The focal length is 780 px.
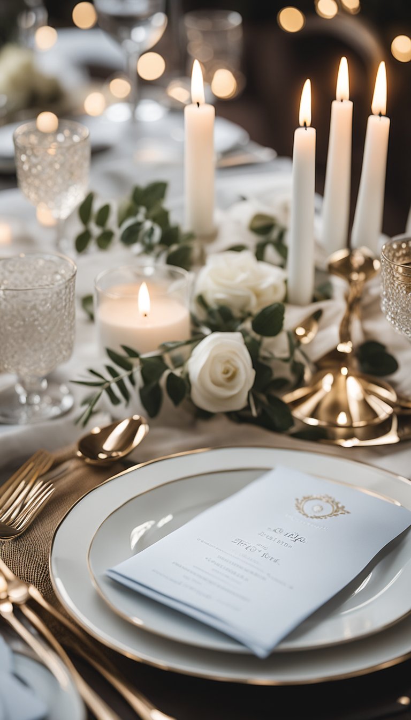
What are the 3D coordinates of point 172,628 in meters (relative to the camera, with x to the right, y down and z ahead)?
(-0.02, 0.19, 0.54)

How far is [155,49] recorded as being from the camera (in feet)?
8.09

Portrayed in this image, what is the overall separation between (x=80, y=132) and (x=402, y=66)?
4.54ft

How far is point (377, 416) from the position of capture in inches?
34.2

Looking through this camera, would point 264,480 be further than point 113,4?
No

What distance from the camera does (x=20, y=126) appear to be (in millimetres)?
1226

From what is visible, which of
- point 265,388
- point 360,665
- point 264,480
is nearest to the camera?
point 360,665

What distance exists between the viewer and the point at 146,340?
36.5 inches

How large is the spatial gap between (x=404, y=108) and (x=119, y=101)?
33.8 inches

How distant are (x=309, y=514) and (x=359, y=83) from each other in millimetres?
2052

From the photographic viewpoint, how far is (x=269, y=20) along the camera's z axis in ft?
11.9

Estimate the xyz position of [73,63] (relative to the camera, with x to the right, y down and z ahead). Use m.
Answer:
(-0.40, -0.89, 2.32)

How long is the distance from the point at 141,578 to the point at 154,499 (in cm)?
13

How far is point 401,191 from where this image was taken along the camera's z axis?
2.32 meters

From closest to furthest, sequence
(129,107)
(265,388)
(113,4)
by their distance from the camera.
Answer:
(265,388), (113,4), (129,107)

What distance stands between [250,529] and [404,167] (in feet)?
6.23

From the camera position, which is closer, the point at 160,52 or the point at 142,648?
the point at 142,648

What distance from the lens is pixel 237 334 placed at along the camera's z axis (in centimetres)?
81

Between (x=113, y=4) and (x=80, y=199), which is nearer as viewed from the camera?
(x=80, y=199)

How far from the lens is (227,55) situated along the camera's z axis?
2.04 metres

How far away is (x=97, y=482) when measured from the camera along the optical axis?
760 millimetres

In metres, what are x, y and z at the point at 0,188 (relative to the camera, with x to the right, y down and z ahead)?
(-0.41, -0.34, 1.56)

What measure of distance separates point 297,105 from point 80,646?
232 cm
